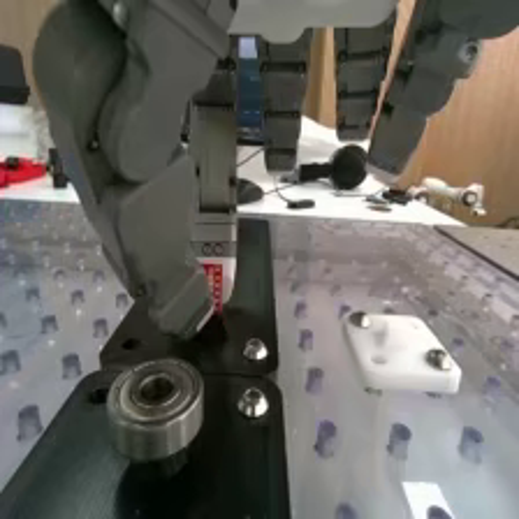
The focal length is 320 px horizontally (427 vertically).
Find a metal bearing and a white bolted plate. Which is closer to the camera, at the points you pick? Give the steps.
Metal bearing: at (154, 406), depth ≈ 7.7 cm
White bolted plate: at (399, 351), depth ≈ 13.5 cm
Compare the depths: 7.7 < 13.5
Closer: metal bearing
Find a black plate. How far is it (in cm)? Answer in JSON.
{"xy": [249, 464], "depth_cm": 8.5}
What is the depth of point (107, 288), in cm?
18.8
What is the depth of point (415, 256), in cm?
26.8
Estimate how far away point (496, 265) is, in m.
0.259
